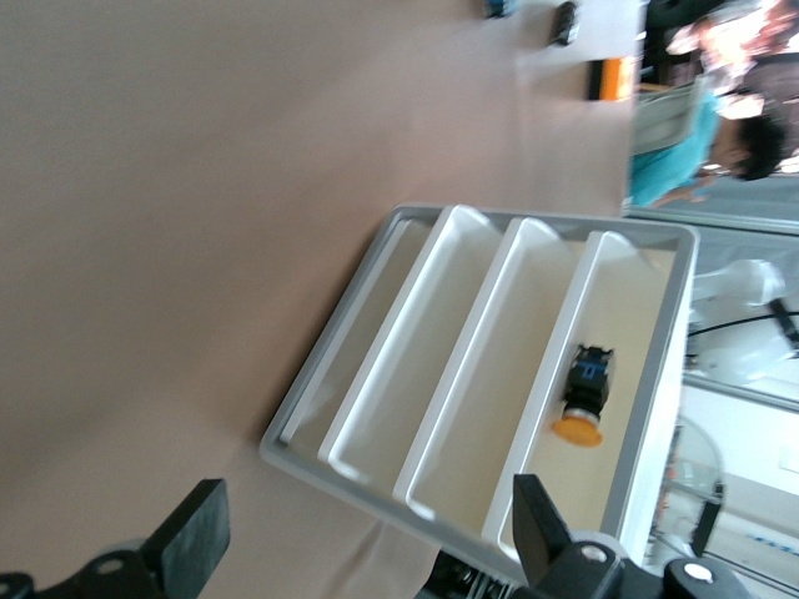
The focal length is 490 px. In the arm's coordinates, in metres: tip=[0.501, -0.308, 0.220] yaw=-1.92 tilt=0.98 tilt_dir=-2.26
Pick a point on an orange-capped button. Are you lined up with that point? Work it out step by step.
Orange-capped button: at (587, 391)
Spot straight below the gripper: (75, 333)
Error right in the picture ~ 0.257 m
Error up in the picture ~ -0.090 m
Picture right, in the arm's axes = (cos(yaw), sin(yaw)) = (cos(-1.92), sin(-1.92)) = (-0.342, -0.940)
Picture up, in the arm's axes = (-sin(yaw), cos(yaw)) = (0.940, -0.342)
Move = error right * picture right + error up * picture up = 0.257 * (-0.342, -0.940) + (-0.090) * (0.940, -0.342) = (-0.172, -0.211) m
Goal = tip + move = (0.501, -0.308) + (-0.172, -0.211) = (0.329, -0.519) m
Distance to move = sqrt((-0.172)**2 + (-0.211)**2) = 0.272 m
Lined up (within 0.02 m)? 0.272 >= 0.02, so no
